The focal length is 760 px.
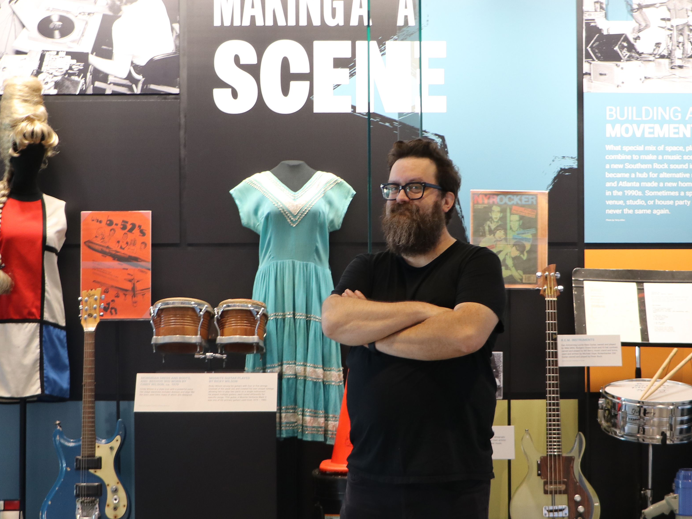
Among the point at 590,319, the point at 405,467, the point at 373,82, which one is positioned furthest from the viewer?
the point at 590,319

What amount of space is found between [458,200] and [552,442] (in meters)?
1.57

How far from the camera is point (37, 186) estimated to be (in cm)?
401

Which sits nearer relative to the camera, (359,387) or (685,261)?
(359,387)

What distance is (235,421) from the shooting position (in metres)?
3.46

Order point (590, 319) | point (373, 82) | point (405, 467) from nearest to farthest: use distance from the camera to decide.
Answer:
1. point (405, 467)
2. point (373, 82)
3. point (590, 319)

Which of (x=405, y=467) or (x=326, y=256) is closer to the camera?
(x=405, y=467)

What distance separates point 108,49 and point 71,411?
1.89 meters

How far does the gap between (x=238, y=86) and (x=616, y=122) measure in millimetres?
1988

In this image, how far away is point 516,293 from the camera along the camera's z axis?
3903 mm

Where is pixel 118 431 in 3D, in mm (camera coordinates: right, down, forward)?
(-1091, 829, 3705)

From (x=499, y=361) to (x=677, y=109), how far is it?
1609 millimetres

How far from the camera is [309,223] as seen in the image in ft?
12.7

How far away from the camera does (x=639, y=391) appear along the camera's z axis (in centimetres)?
344

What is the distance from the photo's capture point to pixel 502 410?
12.7 ft

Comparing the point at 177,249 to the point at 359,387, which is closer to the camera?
the point at 359,387

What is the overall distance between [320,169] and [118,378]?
1511 mm

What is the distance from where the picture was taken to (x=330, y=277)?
3862 millimetres

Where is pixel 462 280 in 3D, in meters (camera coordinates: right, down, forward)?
(0.32, 0.06, 2.09)

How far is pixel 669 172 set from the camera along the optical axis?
391cm

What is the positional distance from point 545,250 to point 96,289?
2259 millimetres

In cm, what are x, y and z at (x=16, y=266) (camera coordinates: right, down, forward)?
(-162, 4, 386)

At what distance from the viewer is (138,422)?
136 inches
